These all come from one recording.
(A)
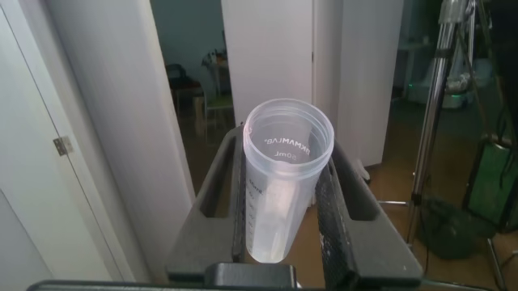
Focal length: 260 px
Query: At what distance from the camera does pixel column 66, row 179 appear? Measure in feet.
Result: The range from the camera to pixel column 66, row 179 is 2.1ft.
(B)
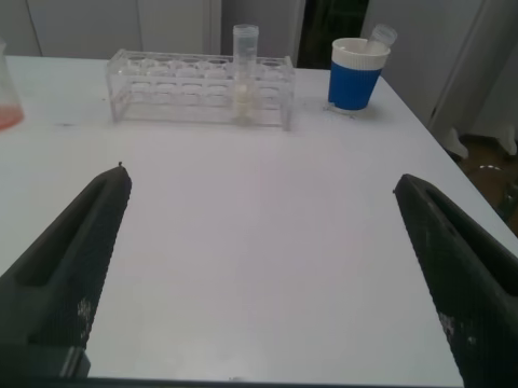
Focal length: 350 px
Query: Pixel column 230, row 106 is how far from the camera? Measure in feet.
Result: Pixel column 230, row 106 has a depth from the camera of 1.6ft.
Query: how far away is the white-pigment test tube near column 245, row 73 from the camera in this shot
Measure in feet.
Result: The camera depth at the white-pigment test tube near column 245, row 73 is 1.4ft.
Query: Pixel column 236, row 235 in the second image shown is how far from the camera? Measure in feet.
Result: Looking through the camera, pixel column 236, row 235 in the second image shown is about 1.0ft away.
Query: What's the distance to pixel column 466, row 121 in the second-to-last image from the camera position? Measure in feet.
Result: The image puts pixel column 466, row 121 in the second-to-last image at a depth of 8.8ft.
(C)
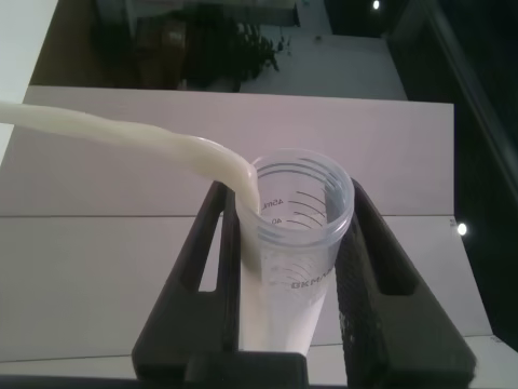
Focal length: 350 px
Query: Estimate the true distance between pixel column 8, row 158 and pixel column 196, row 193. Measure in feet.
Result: The Euclidean distance from pixel column 8, row 158 to pixel column 196, row 193 measures 1.9ft.
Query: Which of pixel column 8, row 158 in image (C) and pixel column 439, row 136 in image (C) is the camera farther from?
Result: Between pixel column 439, row 136 in image (C) and pixel column 8, row 158 in image (C), the one that lies farther from the camera is pixel column 439, row 136 in image (C).
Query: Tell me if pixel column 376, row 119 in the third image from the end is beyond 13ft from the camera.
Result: no
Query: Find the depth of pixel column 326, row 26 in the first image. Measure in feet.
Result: From where the picture was taken, pixel column 326, row 26 in the first image is about 4.0ft away.
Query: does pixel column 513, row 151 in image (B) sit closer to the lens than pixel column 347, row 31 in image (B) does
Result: yes
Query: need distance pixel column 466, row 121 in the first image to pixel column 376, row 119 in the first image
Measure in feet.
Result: A straight line from pixel column 466, row 121 in the first image to pixel column 376, row 119 in the first image would be 5.4ft long.
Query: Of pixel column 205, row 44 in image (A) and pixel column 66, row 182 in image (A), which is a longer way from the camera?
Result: Of the two, pixel column 205, row 44 in image (A) and pixel column 66, row 182 in image (A), the farther is pixel column 205, row 44 in image (A).
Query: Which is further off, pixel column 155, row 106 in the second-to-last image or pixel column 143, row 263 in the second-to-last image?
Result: Between pixel column 155, row 106 in the second-to-last image and pixel column 143, row 263 in the second-to-last image, the object deeper in the scene is pixel column 155, row 106 in the second-to-last image.
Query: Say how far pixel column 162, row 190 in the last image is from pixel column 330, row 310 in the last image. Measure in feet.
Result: Measured point to point, pixel column 162, row 190 in the last image and pixel column 330, row 310 in the last image are 2.1ft apart.
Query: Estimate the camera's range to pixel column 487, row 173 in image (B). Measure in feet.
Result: Pixel column 487, row 173 in image (B) appears at a camera distance of 5.5ft.
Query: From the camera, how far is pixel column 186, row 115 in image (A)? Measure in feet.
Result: Relative to the camera, pixel column 186, row 115 in image (A) sits at a depth of 10.1ft.
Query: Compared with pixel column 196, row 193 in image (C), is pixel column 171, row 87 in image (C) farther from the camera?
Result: yes
